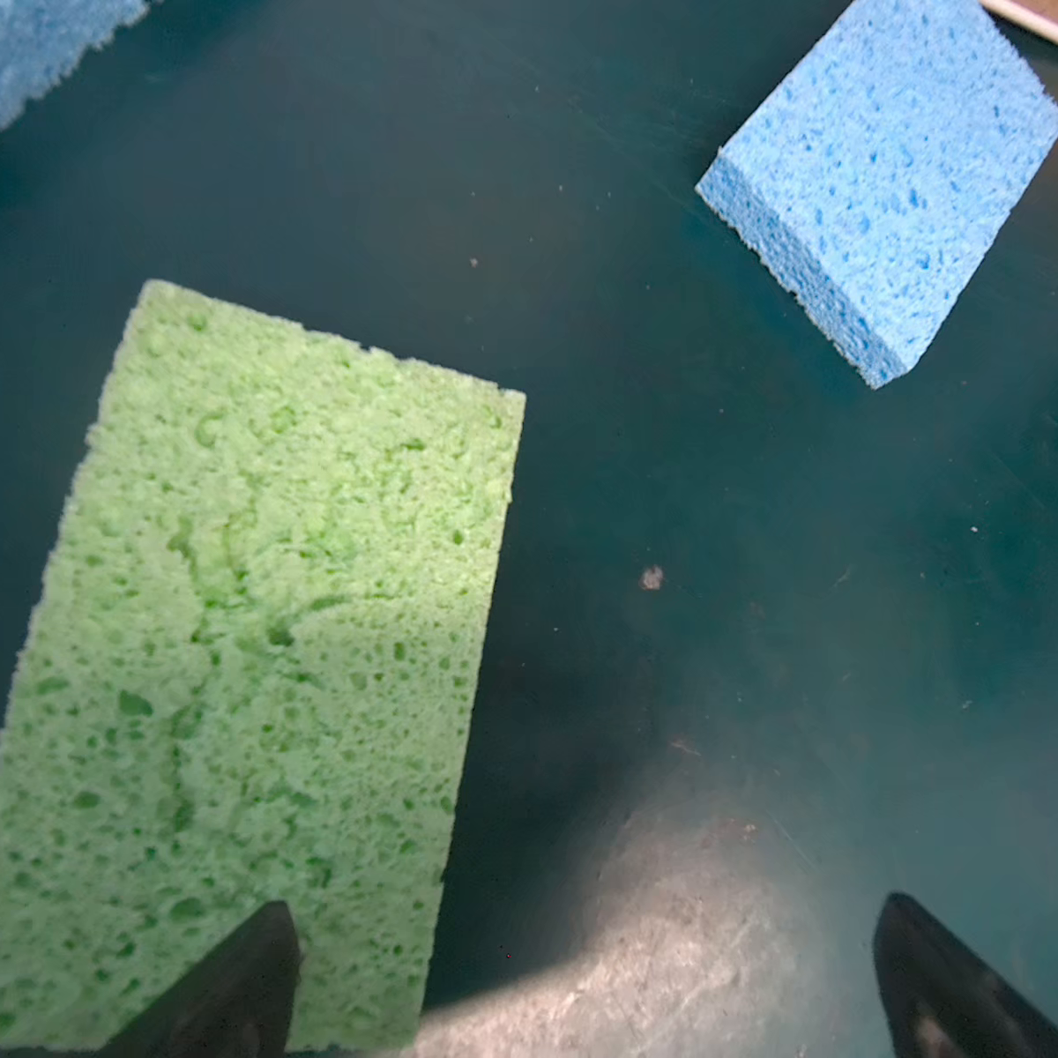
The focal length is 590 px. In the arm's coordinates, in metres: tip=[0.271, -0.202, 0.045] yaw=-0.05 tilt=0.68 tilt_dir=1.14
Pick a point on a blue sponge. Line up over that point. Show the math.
Blue sponge: pixel (869, 182)
Where the gripper would land: (531, 855)
Gap right in the picture: about 0.087 m
Gap up in the picture: about 0.160 m
Picture right, in the arm's axes = (cos(yaw), sin(yaw)) = (cos(-0.05), sin(-0.05)) = (0.999, -0.050)
Picture up, in the arm's axes = (-sin(yaw), cos(yaw)) = (0.050, 0.999)
Move = gap right * picture right + gap up * picture up = 0.087 * (0.999, -0.050) + 0.160 * (0.050, 0.999) = (0.095, 0.155) m
Target = tip + move = (0.271, -0.202) + (0.095, 0.155) = (0.366, -0.047) m
Distance to move = sqrt(0.095^2 + 0.155^2) = 0.182 m
Lined up before the move (within 0.02 m)? 0.182 >= 0.02, so no
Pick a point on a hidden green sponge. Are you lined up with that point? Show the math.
Hidden green sponge: pixel (234, 736)
Where the gripper would land: (531, 855)
Gap right in the picture: about -0.053 m
Gap up in the picture: about 0.027 m
Picture right, in the arm's axes = (cos(yaw), sin(yaw)) = (cos(-0.05), sin(-0.05)) = (0.999, -0.050)
Picture up, in the arm's axes = (-sin(yaw), cos(yaw)) = (0.050, 0.999)
Move = gap right * picture right + gap up * picture up = -0.053 * (0.999, -0.050) + 0.027 * (0.050, 0.999) = (-0.052, 0.030) m
Target = tip + move = (0.271, -0.202) + (-0.052, 0.030) = (0.219, -0.172) m
Distance to move = sqrt((-0.052)^2 + 0.030^2) = 0.060 m
Lined up (within 0.02 m)? 0.060 >= 0.02, so no
